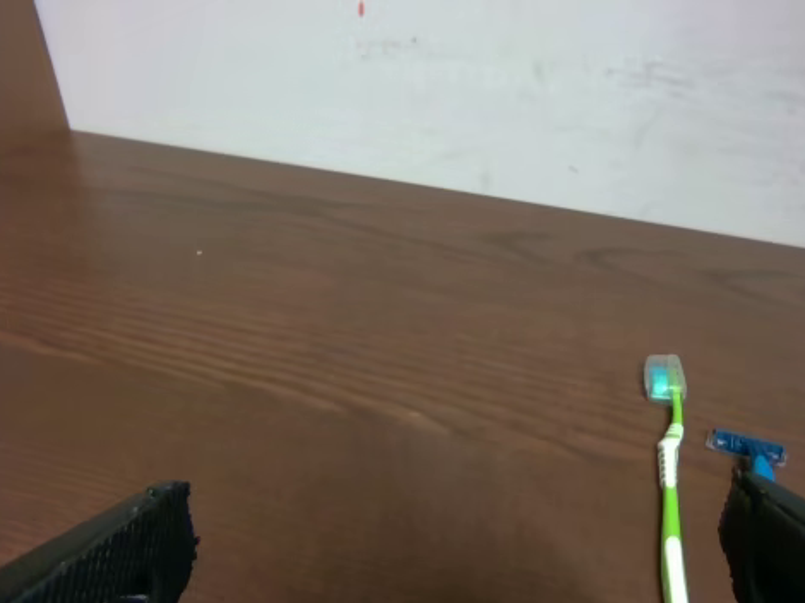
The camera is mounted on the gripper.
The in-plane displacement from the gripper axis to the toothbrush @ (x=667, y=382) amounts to 14.1 cm to the right and 12.7 cm down.
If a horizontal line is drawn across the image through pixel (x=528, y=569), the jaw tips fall above it.
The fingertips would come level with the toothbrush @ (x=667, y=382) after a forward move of 22.9 cm.
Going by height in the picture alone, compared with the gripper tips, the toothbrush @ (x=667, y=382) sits higher.
